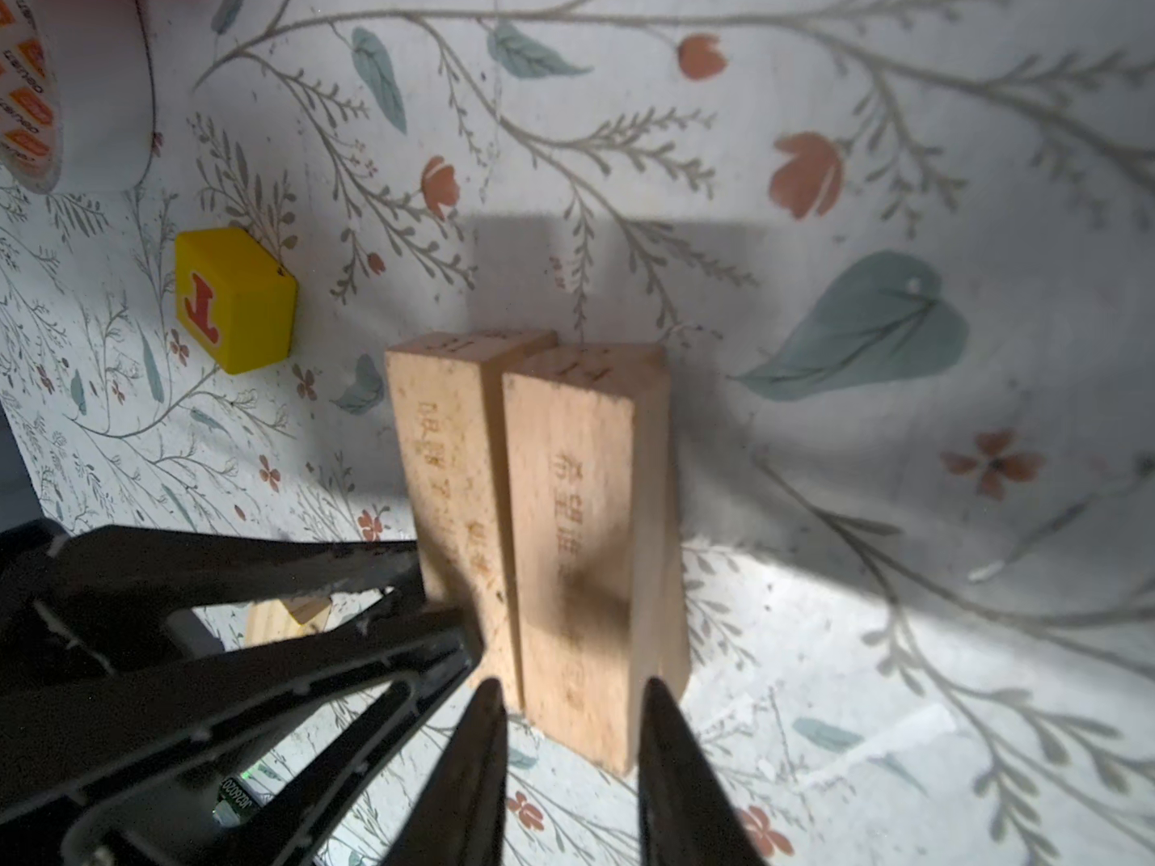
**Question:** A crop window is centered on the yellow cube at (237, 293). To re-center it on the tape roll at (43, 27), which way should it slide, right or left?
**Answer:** left

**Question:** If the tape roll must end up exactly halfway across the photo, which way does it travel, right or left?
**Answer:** right

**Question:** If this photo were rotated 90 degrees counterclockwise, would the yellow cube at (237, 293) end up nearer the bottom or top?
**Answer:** bottom

